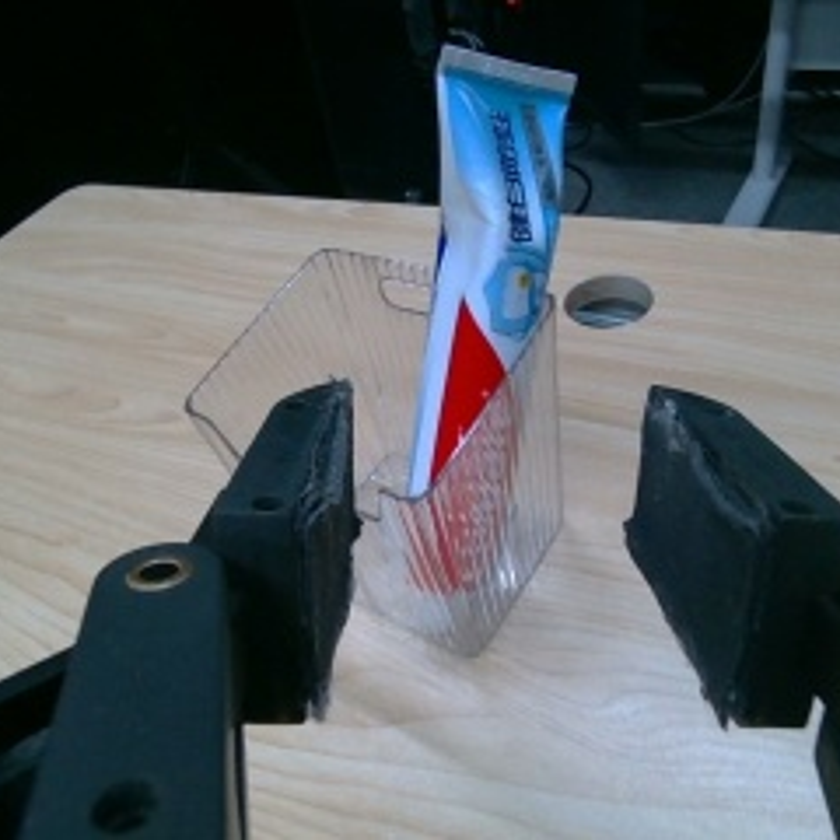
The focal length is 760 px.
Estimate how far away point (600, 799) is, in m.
0.249
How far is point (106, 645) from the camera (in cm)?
6.1
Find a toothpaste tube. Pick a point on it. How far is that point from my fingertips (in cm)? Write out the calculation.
Where the fingertips would meet: at (495, 478), depth ≈ 11.2 cm
Toothpaste tube: at (502, 96), depth ≈ 23.7 cm
Ahead = object depth - fingertip depth = 23.7 - 11.2 = 12.5 cm
Right of the fingertips ≈ 1.2 cm
Down from the fingertips ≈ -11.0 cm
Distance = √(ahead² + right² + down²) = √(12.5² + 1.2² + (-11.0)²) = 16.7 cm
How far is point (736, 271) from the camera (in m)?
0.429
